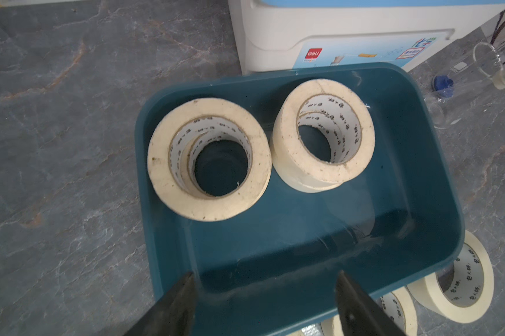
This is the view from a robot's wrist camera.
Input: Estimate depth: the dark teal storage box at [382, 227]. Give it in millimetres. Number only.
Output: 290
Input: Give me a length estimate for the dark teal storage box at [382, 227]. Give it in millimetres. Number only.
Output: 354
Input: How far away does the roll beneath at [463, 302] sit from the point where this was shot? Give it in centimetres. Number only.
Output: 26.5
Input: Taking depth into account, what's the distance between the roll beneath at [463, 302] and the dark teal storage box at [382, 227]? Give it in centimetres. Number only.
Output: 13.4
